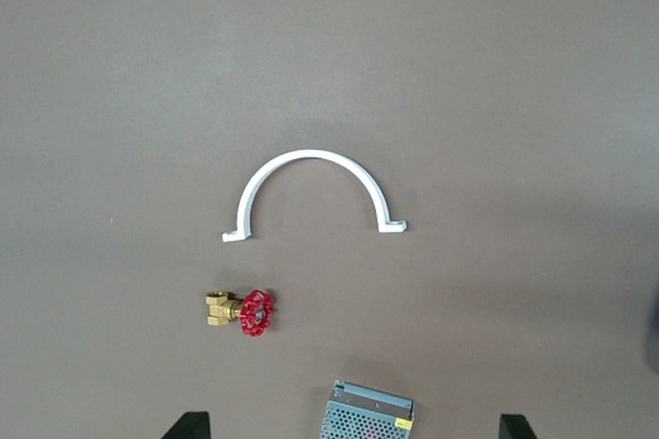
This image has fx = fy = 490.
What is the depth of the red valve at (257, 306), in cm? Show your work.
Real size ≈ 4.8 cm
Opposite edges: (250, 334), (262, 292)
Size in the image = √((262 − 250)² + (334 − 292)²) = 44 px
Distance from the camera = focal length × real size / size in the image = 490 × 4.8 / 44 = 53.5 cm
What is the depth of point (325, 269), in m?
0.556
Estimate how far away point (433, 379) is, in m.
0.574
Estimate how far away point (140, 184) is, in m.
0.551
